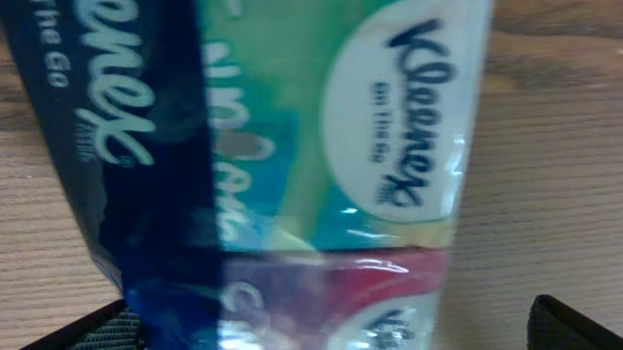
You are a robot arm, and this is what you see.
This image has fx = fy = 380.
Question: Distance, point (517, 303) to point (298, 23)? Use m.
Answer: About 0.161 meters

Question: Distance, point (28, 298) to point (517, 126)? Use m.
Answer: About 0.187 meters

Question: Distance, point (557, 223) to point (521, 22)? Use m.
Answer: About 0.080 meters

